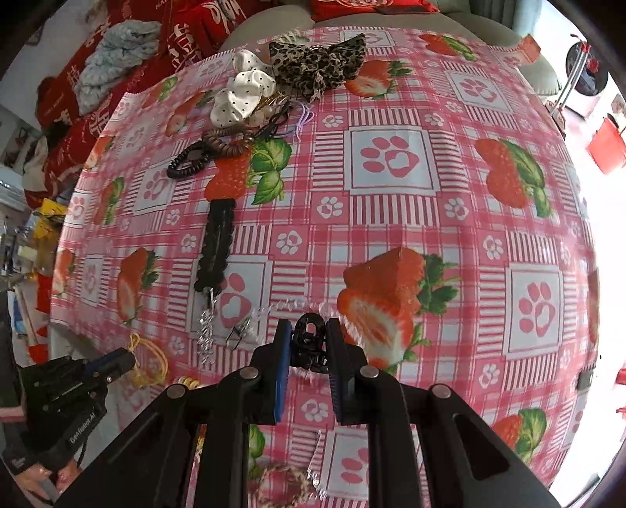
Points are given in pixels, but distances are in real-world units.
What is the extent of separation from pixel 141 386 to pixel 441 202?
0.331 metres

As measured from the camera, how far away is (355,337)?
15.5cm

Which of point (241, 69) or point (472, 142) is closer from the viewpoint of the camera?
point (472, 142)

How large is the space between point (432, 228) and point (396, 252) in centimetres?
3.4

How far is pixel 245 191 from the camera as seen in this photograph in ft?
0.657

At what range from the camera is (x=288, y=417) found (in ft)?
0.502

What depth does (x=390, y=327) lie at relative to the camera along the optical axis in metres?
0.150

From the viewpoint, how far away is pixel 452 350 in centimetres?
13.6

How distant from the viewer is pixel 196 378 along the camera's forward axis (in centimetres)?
17.6

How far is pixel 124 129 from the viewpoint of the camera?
31.2cm

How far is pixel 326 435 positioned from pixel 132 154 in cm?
44.0

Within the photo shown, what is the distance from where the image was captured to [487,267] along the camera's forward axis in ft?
0.458

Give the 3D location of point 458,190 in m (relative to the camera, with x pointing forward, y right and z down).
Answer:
(0.154, 0.118, -0.059)

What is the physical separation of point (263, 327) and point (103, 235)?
0.944 feet

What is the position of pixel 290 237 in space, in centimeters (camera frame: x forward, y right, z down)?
(18.1, -1.3, -2.2)

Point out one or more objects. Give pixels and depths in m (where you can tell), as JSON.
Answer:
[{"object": "clear beaded chain", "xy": [286, 307]}, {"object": "leopard bow", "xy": [317, 65], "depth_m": 0.180}]

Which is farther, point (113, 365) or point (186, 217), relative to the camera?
point (186, 217)

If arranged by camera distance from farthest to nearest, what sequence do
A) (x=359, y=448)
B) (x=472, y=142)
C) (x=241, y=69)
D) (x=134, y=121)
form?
(x=134, y=121)
(x=241, y=69)
(x=472, y=142)
(x=359, y=448)
